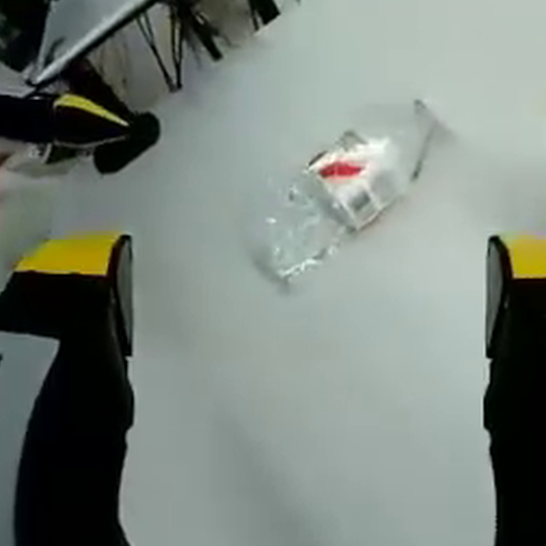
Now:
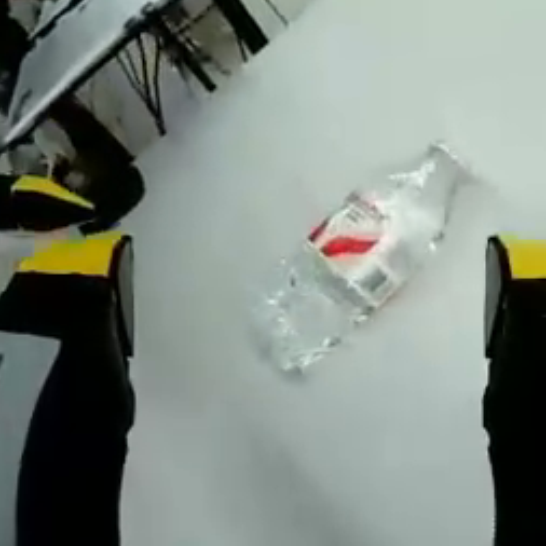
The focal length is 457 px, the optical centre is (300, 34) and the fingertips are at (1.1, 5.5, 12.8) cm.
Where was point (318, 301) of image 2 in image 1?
[310, 217]
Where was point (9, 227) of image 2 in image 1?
[45, 140]
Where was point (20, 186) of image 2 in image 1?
[62, 102]
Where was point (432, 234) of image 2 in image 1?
[411, 169]
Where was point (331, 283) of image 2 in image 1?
[322, 203]
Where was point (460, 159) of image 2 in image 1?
[438, 113]
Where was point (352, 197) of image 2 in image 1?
[346, 134]
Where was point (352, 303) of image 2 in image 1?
[339, 222]
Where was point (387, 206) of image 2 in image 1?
[374, 141]
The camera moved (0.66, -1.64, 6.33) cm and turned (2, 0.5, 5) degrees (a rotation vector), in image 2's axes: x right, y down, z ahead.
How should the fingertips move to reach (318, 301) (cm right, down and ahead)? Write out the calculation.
Same point in image 1: (310, 217)
Lens distortion: too large to triangulate
Depth by eye ≈ 21.2 cm
Right of the camera ≈ 0.9 cm
Down from the camera ≈ 14.1 cm
From the fingertips = (right, down, depth) - fingertips = (0.9, 14.1, 21.2) - (1.1, 5.5, 12.8) = (-0.2, 8.6, 8.4) cm
Is that point where the fingertips would close? no
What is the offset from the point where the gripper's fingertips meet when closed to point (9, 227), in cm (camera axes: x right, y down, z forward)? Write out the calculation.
Same point in image 1: (45, 140)
Lens distortion: too large to triangulate
Depth by eye ≈ 18.8 cm
Right of the camera ≈ -15.3 cm
Down from the camera ≈ 10.2 cm
From the fingertips = (right, down, depth) - fingertips = (-15.3, 10.2, 18.8) - (1.1, 5.5, 12.8) = (-16.4, 4.7, 6.0) cm
Is that point where the fingertips would close? no
